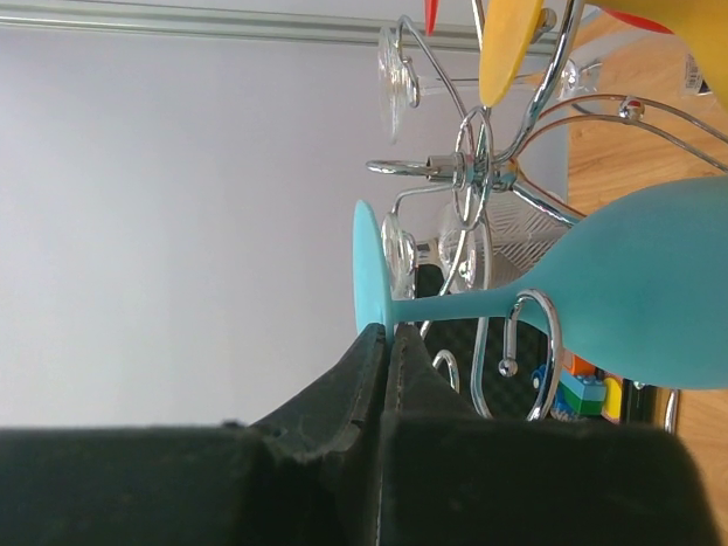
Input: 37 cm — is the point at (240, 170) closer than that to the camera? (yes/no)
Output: No
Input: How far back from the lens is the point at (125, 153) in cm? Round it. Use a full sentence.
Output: The camera's distance to the point at (125, 153) comes out to 76 cm.
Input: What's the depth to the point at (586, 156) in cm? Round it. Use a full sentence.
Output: The point at (586, 156) lies at roughly 70 cm from the camera.
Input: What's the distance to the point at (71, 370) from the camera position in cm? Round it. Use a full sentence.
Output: From the lens, the point at (71, 370) is about 79 cm away.
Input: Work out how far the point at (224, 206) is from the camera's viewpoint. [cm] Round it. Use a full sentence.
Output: In this image, the depth of the point at (224, 206) is roughly 78 cm.
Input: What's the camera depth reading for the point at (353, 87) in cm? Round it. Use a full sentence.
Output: From the viewpoint of this photo, the point at (353, 87) is 78 cm away.
